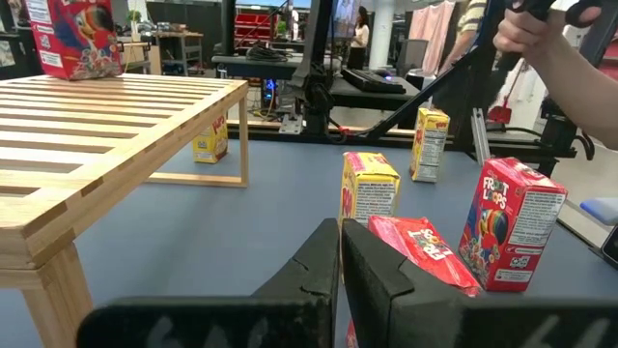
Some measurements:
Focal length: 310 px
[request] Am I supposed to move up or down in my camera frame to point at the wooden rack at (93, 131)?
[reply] up
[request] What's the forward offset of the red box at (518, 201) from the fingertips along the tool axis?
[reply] 16.7 cm
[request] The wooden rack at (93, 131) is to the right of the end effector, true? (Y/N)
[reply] N
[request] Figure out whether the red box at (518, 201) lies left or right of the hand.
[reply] right
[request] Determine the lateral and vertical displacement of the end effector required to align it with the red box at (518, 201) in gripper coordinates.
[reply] right by 18.1 cm, then down by 6.4 cm
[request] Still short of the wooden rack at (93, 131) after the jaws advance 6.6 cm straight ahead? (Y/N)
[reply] Y
